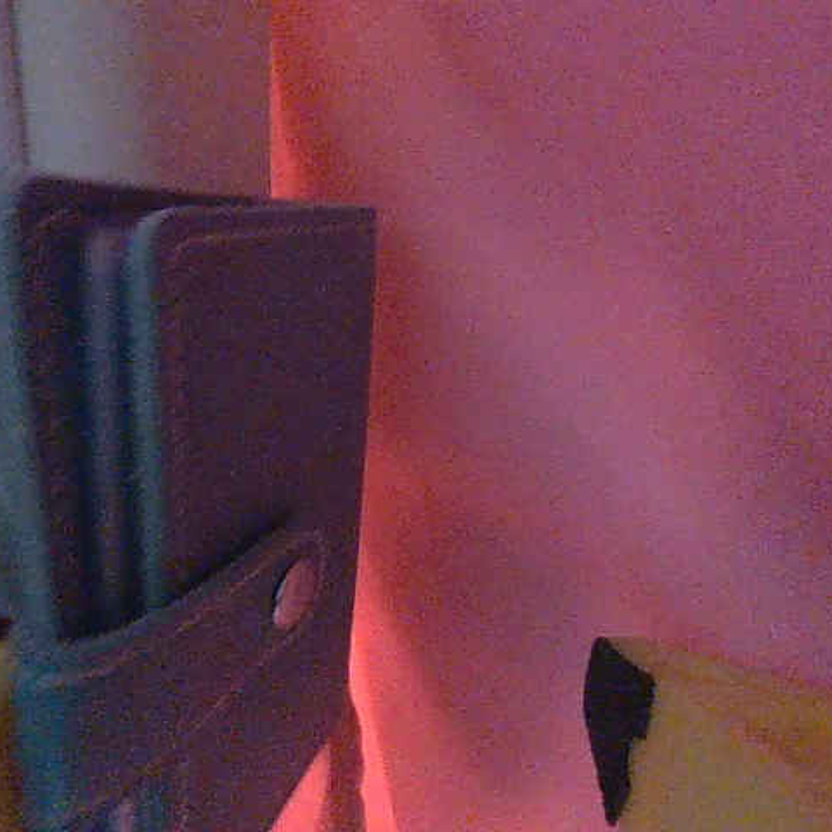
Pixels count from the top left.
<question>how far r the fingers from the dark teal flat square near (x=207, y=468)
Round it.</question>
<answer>The dark teal flat square near (x=207, y=468) is located 4cm from the end effector's fingertips.</answer>
